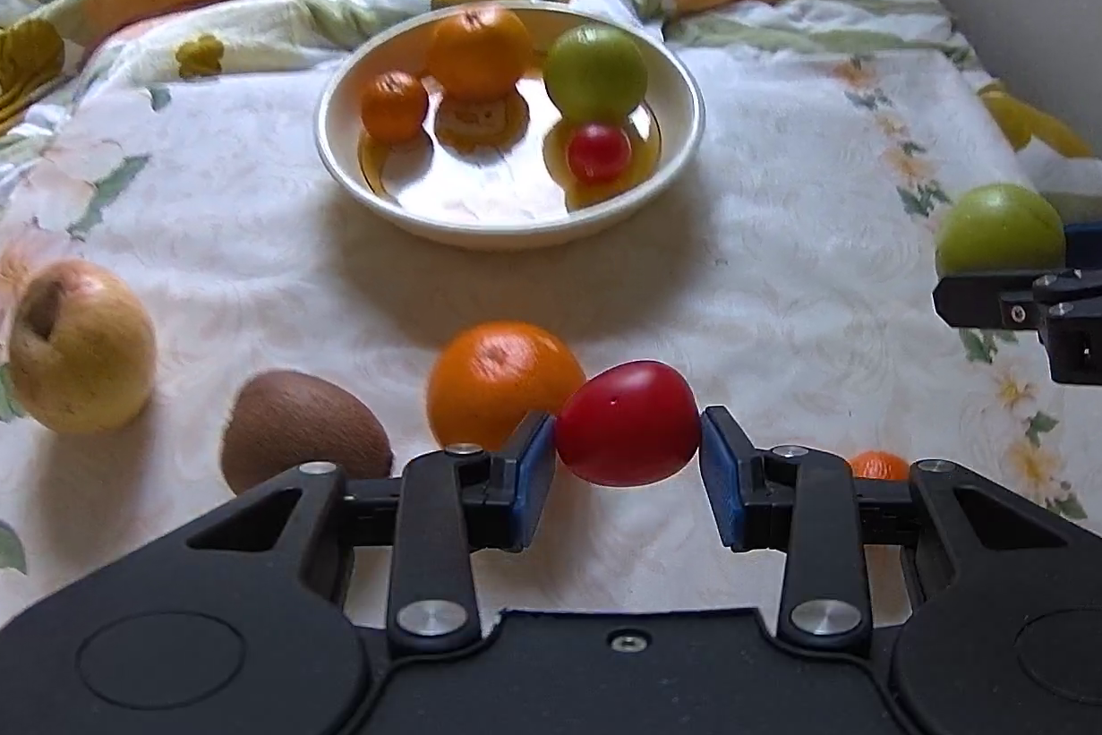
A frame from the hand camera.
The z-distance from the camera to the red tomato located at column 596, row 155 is 0.30 meters.
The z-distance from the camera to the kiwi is 0.19 meters.
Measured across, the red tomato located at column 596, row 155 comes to 0.03 meters.
